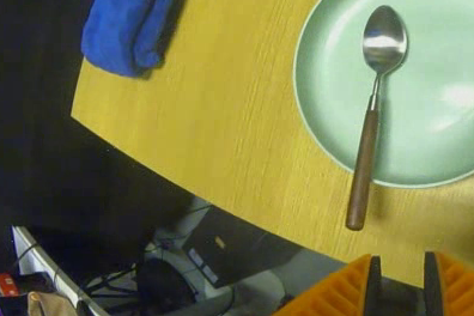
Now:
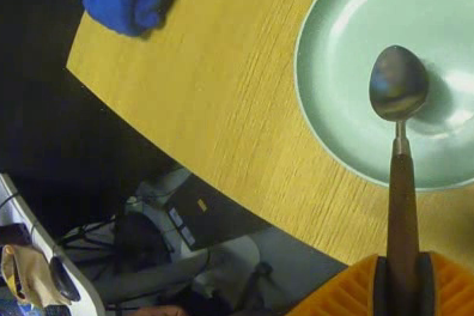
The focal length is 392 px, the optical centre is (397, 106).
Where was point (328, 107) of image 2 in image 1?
[331, 121]
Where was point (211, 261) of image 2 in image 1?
[236, 299]
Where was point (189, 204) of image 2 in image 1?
[207, 242]
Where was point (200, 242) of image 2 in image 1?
[223, 279]
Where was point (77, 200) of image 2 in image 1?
[96, 250]
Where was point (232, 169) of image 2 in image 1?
[246, 191]
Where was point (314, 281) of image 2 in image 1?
hidden
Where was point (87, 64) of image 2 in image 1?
[92, 109]
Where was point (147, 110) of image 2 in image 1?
[157, 144]
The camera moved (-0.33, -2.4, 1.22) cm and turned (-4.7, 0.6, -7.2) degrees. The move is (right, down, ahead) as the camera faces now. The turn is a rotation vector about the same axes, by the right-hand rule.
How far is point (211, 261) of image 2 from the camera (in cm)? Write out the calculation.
In image 1: (236, 299)
Lens distortion: too large to triangulate
Depth by eye: about 123.4 cm
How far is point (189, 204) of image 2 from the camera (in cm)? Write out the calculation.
In image 1: (207, 242)
Lens distortion: too large to triangulate
Depth by eye: about 87.9 cm
